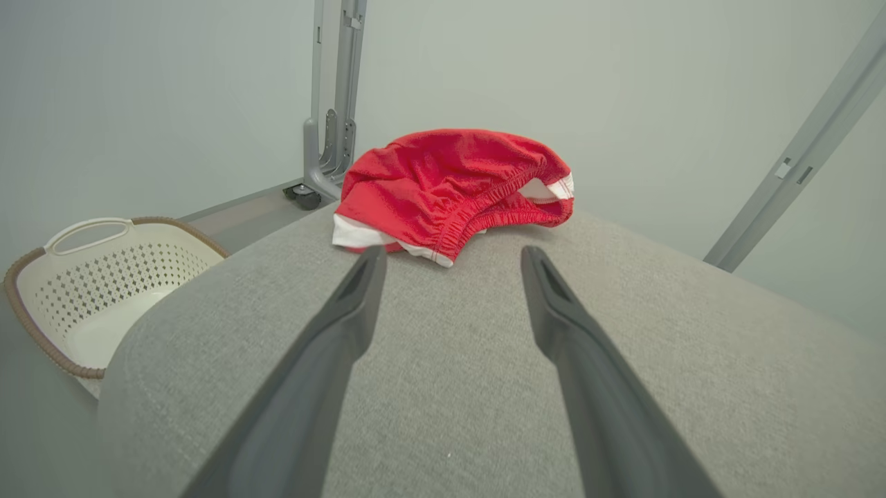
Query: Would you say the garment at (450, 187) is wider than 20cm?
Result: Nope
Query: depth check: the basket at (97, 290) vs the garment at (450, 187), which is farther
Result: The basket.
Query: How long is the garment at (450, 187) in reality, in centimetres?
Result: About 24.1cm.
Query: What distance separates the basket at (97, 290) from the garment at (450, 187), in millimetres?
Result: They're about 719mm apart.
